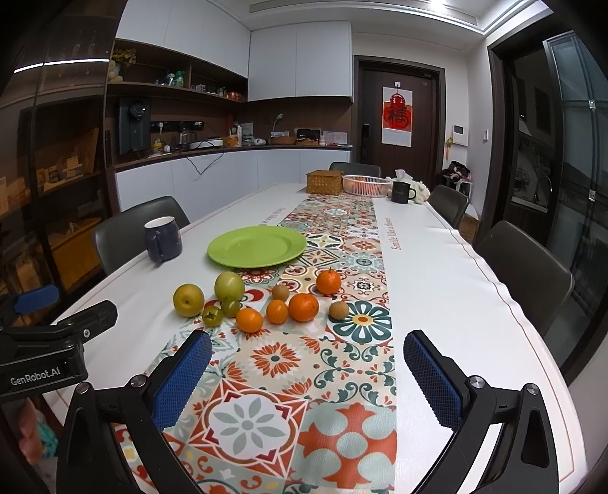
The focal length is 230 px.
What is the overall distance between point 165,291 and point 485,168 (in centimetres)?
230.8

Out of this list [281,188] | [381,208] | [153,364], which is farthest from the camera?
[281,188]

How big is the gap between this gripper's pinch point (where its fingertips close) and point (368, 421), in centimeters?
14.2

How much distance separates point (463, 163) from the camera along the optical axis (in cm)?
190.4

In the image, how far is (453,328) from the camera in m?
0.294

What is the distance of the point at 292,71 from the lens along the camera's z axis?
1639mm

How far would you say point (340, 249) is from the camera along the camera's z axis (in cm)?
53.2

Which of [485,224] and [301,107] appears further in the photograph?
[301,107]

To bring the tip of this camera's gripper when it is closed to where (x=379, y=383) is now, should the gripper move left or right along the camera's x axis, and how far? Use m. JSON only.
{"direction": "right", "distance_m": 0.077}

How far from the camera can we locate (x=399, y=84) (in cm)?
184.6

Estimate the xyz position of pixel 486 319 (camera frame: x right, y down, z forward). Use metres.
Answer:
(0.305, 0.097, 0.306)

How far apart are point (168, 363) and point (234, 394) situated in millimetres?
167

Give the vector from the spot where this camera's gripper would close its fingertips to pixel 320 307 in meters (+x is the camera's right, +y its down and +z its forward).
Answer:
(0.019, 0.031, 0.217)

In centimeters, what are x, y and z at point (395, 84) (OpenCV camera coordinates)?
(94.7, -190.9, 185.9)

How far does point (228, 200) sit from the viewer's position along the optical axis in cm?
174.3

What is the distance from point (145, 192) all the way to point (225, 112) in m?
1.637

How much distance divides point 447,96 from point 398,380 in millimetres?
2663

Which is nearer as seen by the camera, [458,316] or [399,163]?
[458,316]

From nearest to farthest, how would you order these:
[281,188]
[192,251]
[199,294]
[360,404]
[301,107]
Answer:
[360,404] → [199,294] → [192,251] → [281,188] → [301,107]

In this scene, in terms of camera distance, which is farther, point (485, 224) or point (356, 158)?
point (356, 158)

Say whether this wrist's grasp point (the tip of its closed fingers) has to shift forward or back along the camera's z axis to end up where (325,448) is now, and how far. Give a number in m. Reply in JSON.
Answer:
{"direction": "forward", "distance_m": 0.030}

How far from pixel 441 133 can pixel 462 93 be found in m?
0.586

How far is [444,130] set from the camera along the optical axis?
71.56 inches

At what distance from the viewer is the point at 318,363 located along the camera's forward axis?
254 millimetres

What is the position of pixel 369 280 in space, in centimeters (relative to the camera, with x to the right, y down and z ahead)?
(11.2, 3.4, 41.4)

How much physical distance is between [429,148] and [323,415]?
269.8cm

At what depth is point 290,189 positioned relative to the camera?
121.6 centimetres
